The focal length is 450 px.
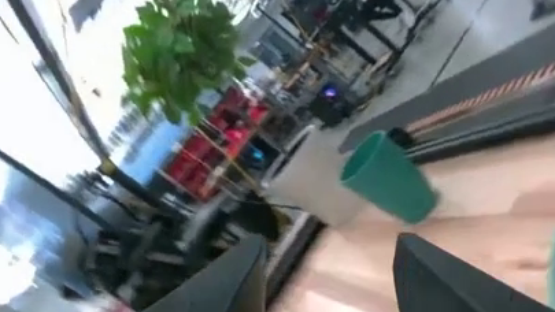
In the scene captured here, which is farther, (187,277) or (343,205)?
(343,205)

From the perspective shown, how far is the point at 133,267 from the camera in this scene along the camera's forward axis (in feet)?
1.862

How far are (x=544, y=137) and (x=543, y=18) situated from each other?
2486mm

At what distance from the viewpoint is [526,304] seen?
67 mm

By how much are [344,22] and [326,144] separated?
164.92 inches

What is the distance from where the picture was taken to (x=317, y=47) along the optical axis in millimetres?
4738

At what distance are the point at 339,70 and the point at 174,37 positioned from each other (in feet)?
13.918

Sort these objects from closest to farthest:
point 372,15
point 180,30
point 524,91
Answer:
point 180,30 < point 524,91 < point 372,15

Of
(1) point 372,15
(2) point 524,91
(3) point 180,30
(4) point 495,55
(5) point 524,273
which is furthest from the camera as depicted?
(1) point 372,15

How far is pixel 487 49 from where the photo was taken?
9.387 ft

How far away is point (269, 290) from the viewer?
780 mm

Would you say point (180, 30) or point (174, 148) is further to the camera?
point (174, 148)

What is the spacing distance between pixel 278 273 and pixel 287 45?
423.1 cm

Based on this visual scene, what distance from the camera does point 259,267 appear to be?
0.093m

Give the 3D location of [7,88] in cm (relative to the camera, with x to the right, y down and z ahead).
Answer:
(-215.6, -53.9, 360.5)

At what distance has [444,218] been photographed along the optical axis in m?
0.475

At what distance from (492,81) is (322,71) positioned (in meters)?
2.451

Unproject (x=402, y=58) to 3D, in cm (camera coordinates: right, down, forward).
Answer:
(122.7, -95.8, 436.4)

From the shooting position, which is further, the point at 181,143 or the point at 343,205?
the point at 181,143

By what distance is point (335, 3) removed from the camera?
4.679 meters

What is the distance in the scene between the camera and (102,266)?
1.902 ft

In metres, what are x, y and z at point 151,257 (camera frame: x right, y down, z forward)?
(-0.173, 0.141, 0.606)

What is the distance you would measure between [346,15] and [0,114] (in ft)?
10.856
